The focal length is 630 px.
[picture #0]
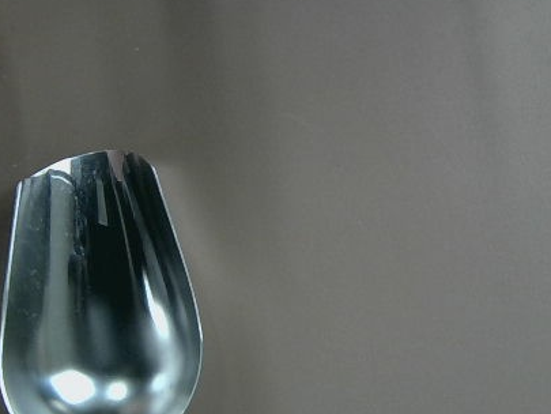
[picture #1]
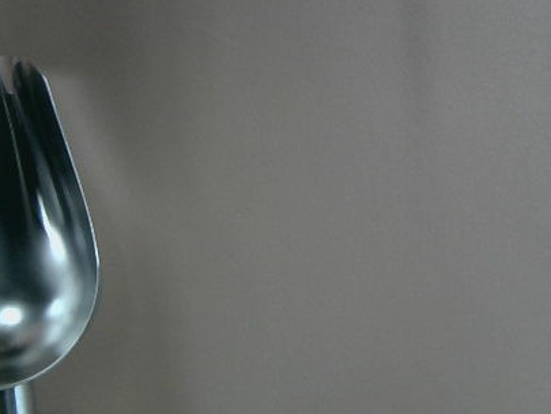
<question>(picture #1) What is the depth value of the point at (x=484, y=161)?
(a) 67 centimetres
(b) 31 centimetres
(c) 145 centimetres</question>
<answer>(b)</answer>
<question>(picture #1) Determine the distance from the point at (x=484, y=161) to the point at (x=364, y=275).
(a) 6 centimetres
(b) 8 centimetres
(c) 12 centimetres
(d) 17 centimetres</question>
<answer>(b)</answer>
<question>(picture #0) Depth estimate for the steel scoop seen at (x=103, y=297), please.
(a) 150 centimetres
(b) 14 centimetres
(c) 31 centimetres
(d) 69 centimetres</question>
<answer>(c)</answer>
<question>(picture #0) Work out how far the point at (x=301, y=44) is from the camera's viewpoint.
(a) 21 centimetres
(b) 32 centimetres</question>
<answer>(b)</answer>
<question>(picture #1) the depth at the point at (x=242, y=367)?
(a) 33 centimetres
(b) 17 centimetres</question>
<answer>(a)</answer>
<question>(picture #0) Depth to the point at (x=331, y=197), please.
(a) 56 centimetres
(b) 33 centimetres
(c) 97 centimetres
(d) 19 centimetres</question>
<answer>(b)</answer>
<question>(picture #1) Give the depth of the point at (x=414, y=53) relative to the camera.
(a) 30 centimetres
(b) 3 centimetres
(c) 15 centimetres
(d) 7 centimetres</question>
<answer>(a)</answer>
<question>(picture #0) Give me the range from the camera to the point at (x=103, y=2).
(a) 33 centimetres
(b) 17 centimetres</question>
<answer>(a)</answer>
